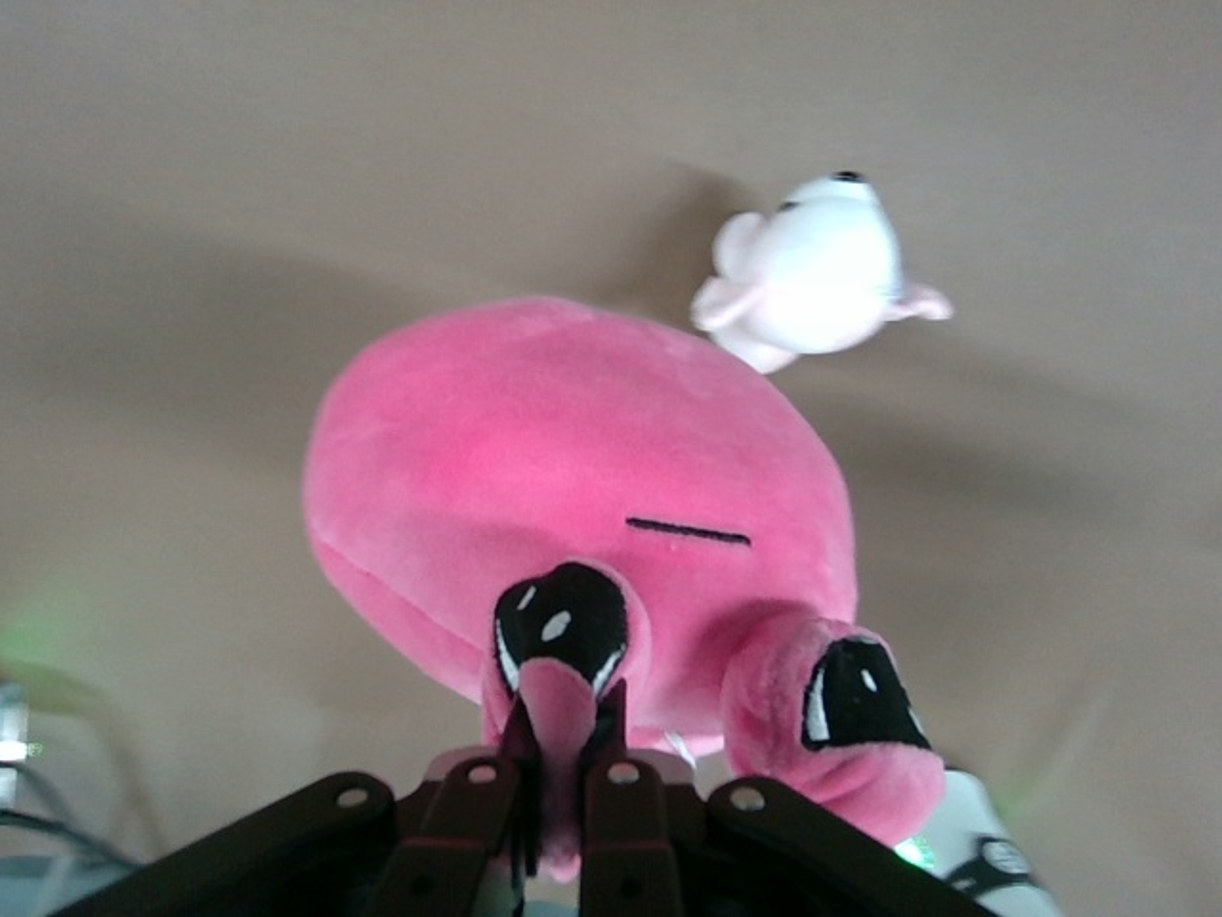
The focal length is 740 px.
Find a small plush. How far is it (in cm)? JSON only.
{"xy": [566, 501], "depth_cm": 18.8}
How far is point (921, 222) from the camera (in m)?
0.61
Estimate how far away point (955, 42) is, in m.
0.56
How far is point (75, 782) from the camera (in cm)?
68.4
